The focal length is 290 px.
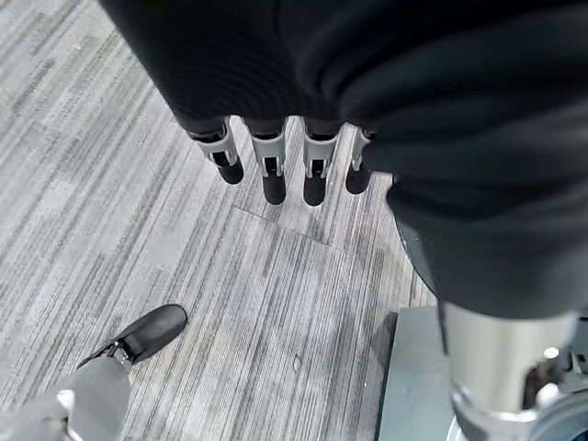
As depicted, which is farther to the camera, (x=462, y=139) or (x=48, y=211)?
(x=48, y=211)

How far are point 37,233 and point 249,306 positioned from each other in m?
0.360

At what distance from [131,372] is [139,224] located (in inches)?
9.65

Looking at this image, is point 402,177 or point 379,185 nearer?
point 402,177

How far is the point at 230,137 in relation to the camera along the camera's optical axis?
0.120 metres

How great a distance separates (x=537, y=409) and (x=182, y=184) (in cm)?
57.3

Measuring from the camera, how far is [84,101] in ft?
1.707

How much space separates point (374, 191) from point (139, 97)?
22.39 inches

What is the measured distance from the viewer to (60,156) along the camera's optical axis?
48.6 centimetres

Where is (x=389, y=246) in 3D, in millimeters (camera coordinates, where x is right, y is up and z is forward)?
(227, -26, 743)

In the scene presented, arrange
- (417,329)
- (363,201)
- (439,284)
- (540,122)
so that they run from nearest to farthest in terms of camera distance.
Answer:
(540,122)
(439,284)
(417,329)
(363,201)

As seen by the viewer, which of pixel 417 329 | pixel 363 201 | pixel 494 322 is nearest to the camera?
pixel 494 322

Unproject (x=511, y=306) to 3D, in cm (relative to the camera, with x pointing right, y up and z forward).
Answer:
(4.8, -1.6, 6.6)

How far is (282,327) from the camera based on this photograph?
1.891 feet

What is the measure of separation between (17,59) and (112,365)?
0.552 metres

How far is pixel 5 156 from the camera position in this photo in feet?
1.492

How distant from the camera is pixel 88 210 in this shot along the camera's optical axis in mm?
485

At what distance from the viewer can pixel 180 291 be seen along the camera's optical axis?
51.5 centimetres

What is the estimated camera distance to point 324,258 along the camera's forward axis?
25.68 inches

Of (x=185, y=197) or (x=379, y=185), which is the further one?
(x=379, y=185)

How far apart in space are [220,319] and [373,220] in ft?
1.451

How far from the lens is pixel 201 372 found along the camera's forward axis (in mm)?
502

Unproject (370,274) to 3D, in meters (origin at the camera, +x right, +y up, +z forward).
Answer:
(0.169, -0.092, 0.698)
